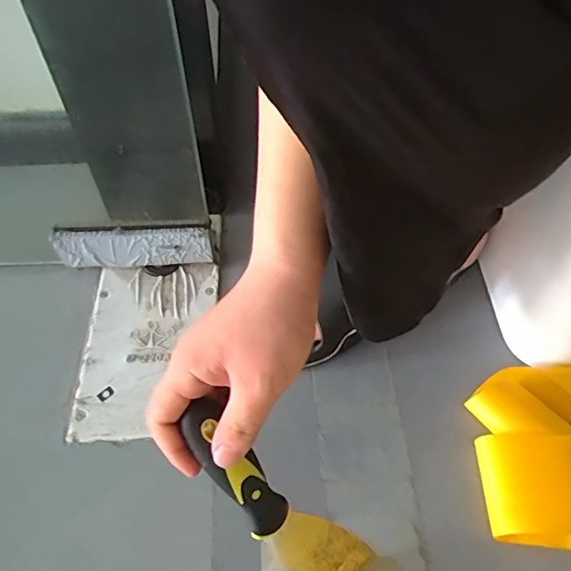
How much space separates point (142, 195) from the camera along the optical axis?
544 mm

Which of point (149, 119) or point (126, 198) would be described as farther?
point (126, 198)

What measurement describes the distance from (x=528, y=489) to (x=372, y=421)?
13.4cm

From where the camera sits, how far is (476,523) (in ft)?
1.291

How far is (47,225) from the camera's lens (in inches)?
27.61

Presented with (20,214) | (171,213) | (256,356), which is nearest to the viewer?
(256,356)

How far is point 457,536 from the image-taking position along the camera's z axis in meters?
0.389

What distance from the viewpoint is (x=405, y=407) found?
1.451 feet

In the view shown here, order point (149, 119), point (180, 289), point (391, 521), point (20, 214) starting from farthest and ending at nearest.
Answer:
point (20, 214)
point (180, 289)
point (149, 119)
point (391, 521)

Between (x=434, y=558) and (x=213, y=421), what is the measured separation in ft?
0.726

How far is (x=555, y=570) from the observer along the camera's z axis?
375mm

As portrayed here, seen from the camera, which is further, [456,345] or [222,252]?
[222,252]

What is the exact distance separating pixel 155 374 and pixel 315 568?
0.220m

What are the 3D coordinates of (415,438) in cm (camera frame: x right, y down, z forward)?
(11.4, 13.4, 42.4)

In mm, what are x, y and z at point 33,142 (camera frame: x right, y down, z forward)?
(-290, -165, 559)

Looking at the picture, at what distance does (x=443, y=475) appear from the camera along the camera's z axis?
1.344ft

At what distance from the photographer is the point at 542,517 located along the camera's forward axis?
0.378 meters

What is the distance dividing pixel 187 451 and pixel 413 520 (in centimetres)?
20.5

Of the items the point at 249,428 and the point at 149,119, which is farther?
the point at 149,119

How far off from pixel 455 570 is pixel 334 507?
4.02 inches

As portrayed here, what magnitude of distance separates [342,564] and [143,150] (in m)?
0.417

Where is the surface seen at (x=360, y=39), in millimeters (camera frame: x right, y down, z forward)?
(48, -157, 311)

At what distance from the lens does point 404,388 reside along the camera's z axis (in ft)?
1.505
